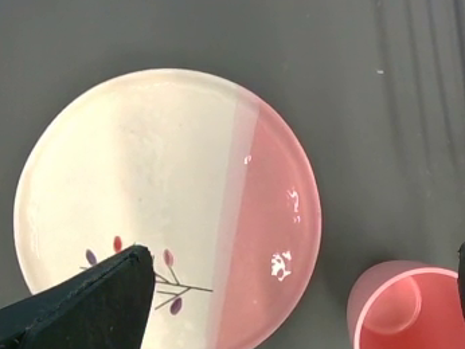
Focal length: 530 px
If the gripper pushed the cup sideways away from itself, which way would the cup slide, left or right, from the camera's view?
[A] right
[B] left
Answer:
A
Does hugging the right side of the frame give less or more clearance from the cup than hugging the left side?
[A] more
[B] less
Answer:
B
